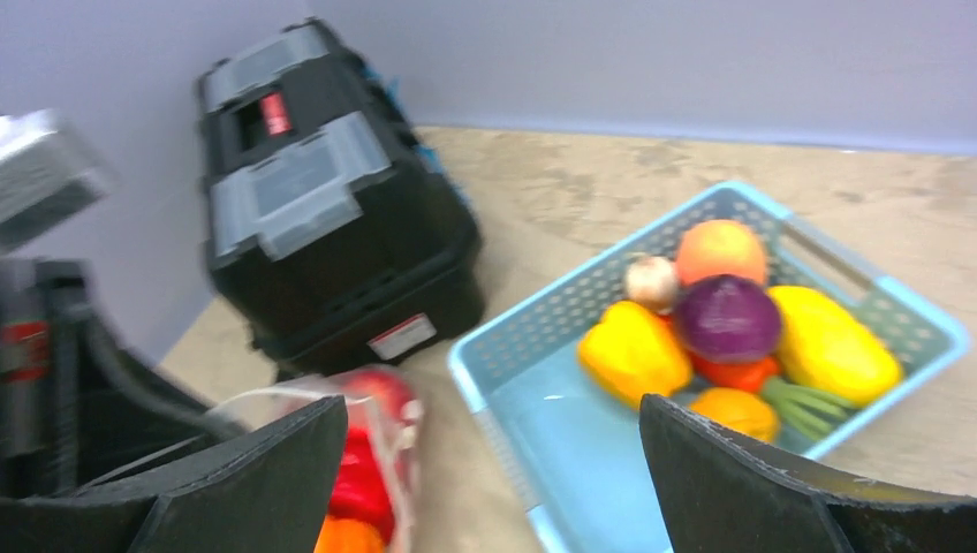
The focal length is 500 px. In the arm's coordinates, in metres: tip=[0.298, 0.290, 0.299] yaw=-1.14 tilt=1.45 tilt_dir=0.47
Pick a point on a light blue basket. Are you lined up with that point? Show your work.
Light blue basket: at (561, 431)
Spot straight below the gripper: below the picture
Error right in the picture ≈ -0.017 m
Error up in the picture ≈ 0.114 m
Picture right, in the arm's axes = (cos(yaw), sin(yaw)) = (cos(-1.14), sin(-1.14)) = (0.418, -0.909)
Picture up, in the arm's axes = (-sin(yaw), cos(yaw)) = (0.909, 0.418)
Move = error right × picture right + error up × picture up = -0.017 × (0.418, -0.909) + 0.114 × (0.909, 0.418) = (0.097, 0.063) m
Target = tip + move = (0.298, 0.290) + (0.097, 0.063) = (0.395, 0.353) m
Length of the move = √(0.097² + 0.063²) = 0.116 m
Lined up (within 0.02 m)? 0.116 ≥ 0.02, so no
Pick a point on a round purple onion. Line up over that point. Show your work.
Round purple onion: at (727, 319)
Spot straight below the gripper: below the picture
Error right in the picture ≈ 0.119 m
Error up in the picture ≈ 0.136 m
Picture right, in the arm's axes = (cos(yaw), sin(yaw)) = (cos(-1.14), sin(-1.14)) = (0.418, -0.909)
Picture up, in the arm's axes = (-sin(yaw), cos(yaw)) = (0.909, 0.418)
Move = error right × picture right + error up × picture up = 0.119 × (0.418, -0.909) + 0.136 × (0.909, 0.418) = (0.173, -0.051) m
Target = tip + move = (0.298, 0.290) + (0.173, -0.051) = (0.471, 0.239) m
Length of the move = √(0.173² + (-0.051)²) = 0.180 m
Already lined up (within 0.02 m)? 0.180 ≥ 0.02, so no
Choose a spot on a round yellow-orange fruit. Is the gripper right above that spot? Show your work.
Round yellow-orange fruit: at (720, 247)
Spot straight below the gripper: below the picture
Error right in the picture ≈ 0.137 m
Error up in the picture ≈ 0.212 m
Picture right, in the arm's axes = (cos(yaw), sin(yaw)) = (cos(-1.14), sin(-1.14)) = (0.418, -0.909)
Picture up, in the arm's axes = (-sin(yaw), cos(yaw)) = (0.909, 0.418)
Move = error right × picture right + error up × picture up = 0.137 × (0.418, -0.909) + 0.212 × (0.909, 0.418) = (0.250, -0.036) m
Target = tip + move = (0.298, 0.290) + (0.250, -0.036) = (0.548, 0.254) m
Length of the move = √(0.250² + (-0.036)²) = 0.253 m
Lined up (within 0.02 m)? 0.253 ≥ 0.02, so no
